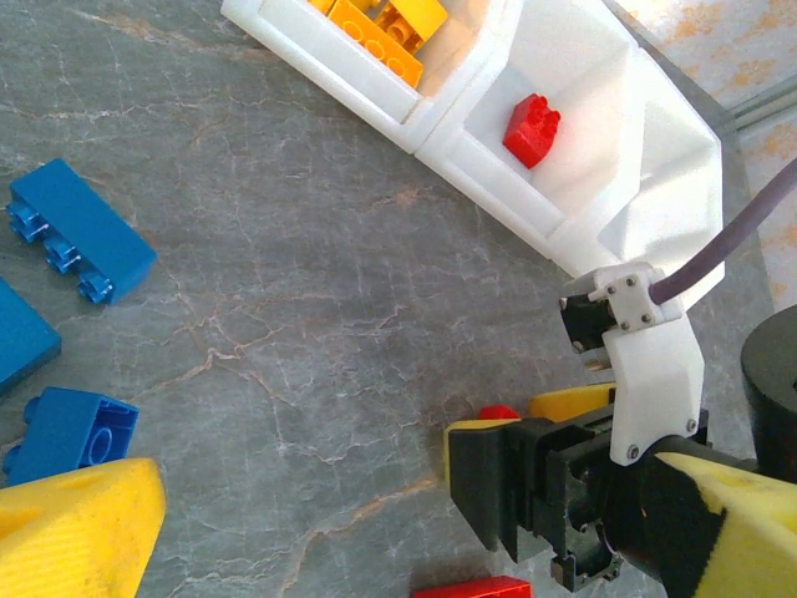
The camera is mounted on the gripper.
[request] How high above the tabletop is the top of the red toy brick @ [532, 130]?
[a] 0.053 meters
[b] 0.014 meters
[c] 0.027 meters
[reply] [c] 0.027 meters
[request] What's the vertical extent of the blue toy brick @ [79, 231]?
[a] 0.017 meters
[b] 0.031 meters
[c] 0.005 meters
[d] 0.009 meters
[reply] [b] 0.031 meters
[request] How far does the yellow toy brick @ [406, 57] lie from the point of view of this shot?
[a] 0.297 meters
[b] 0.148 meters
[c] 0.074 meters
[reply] [a] 0.297 meters
